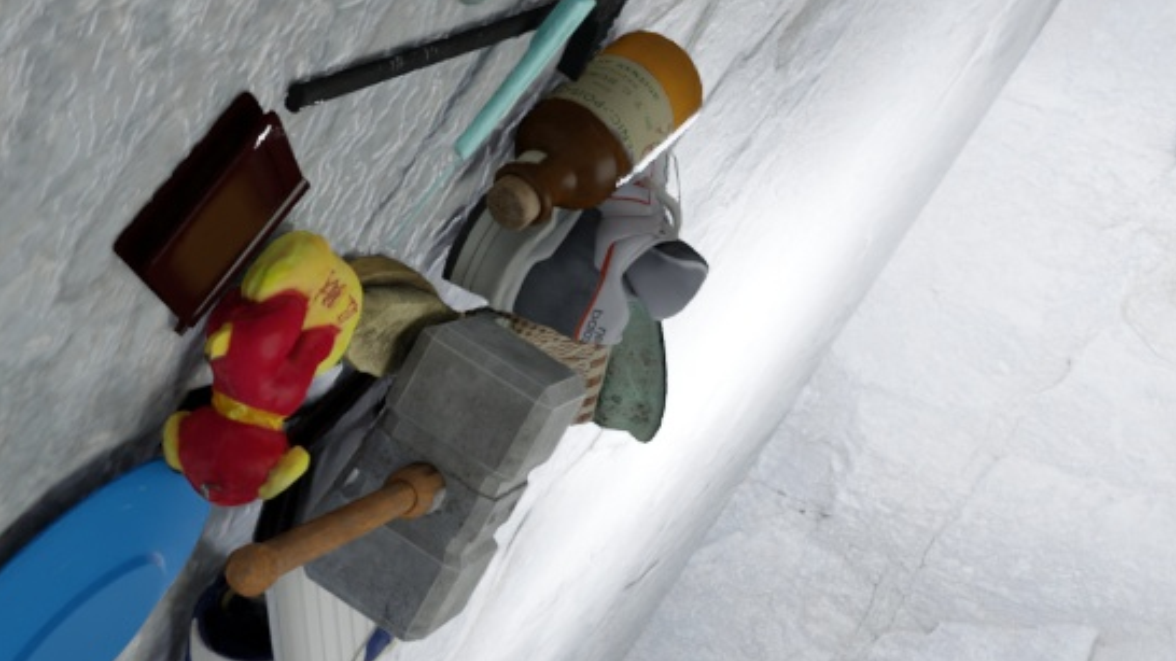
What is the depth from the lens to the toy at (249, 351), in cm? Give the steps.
Edge pixels: (324, 237), (211, 503)
Real size across the line of sight: about 13.7 cm
Size in the image = sqrt((324 - 211)^2 + (503 - 237)^2) = 289 px
Focal length: about 1980 px
Distance from the camera = focal length * real size / size in the image = 1980 * 13.7 / 289 = 93.9 cm
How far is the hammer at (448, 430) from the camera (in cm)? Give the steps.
Edge pixels: (523, 338), (343, 603)
Real size across the line of sight: about 15.9 cm
Size in the image = sqrt((523 - 343)^2 + (603 - 338)^2) = 320 px
Distance from the camera = focal length * real size / size in the image = 1980 * 15.9 / 320 = 98.4 cm
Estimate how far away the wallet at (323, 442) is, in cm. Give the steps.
Edge pixels: (371, 377), (250, 541)
Real size across the line of sight: about 12.0 cm
Size in the image = sqrt((371 - 250)^2 + (541 - 377)^2) = 204 px
Distance from the camera = focal length * real size / size in the image = 1980 * 12.0 / 204 = 116.5 cm
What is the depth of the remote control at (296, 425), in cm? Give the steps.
Edge pixels: (174, 399), (352, 397)
Real size across the line of sight: about 9.3 cm
Size in the image = sqrt((352 - 174)^2 + (399 - 397)^2) = 178 px
Distance from the camera = focal length * real size / size in the image = 1980 * 9.3 / 178 = 103.4 cm
